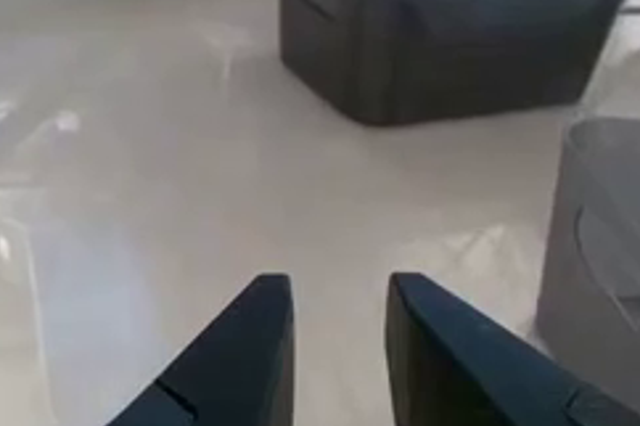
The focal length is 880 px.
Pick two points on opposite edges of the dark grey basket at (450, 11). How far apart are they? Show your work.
Real size ~ 19.5 cm
Edge pixels: (281, 7), (617, 7)
Size in pixels = 617 - 281 = 336 px
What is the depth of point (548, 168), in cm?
46.9
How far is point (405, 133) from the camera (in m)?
0.485
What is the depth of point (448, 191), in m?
0.434
